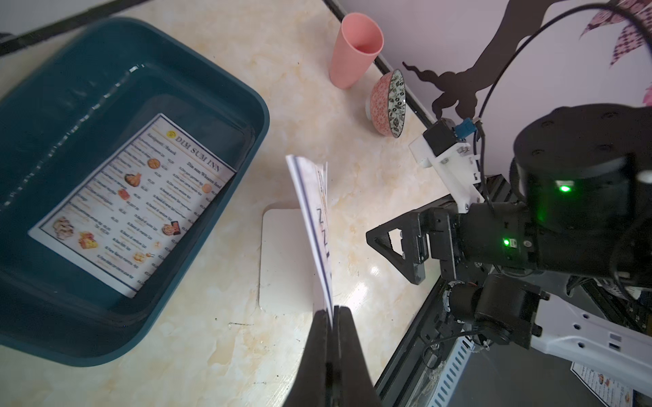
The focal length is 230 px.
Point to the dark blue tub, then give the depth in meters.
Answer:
(88, 334), 0.261 meters

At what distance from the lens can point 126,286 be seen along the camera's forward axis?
0.976 feet

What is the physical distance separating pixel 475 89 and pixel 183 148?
22.49 inches

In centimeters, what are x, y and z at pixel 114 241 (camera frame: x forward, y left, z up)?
(30.1, 28.4, -5.8)

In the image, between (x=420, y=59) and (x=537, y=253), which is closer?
(x=537, y=253)

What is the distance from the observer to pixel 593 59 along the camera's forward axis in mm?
351

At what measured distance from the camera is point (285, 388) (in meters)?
0.334

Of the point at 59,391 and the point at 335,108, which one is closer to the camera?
the point at 59,391

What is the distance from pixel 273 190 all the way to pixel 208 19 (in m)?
0.315

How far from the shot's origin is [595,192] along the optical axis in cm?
13.0

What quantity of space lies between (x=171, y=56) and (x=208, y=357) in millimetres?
404

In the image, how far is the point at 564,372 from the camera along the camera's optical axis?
0.503 metres

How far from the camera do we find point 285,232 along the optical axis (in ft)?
1.229

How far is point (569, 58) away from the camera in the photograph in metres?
0.367

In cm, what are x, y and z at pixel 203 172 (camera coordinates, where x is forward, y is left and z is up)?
(35.1, 19.4, 3.4)

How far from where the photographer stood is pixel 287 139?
41.3cm

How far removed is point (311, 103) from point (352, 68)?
0.096 m

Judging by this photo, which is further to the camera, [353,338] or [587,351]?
[587,351]
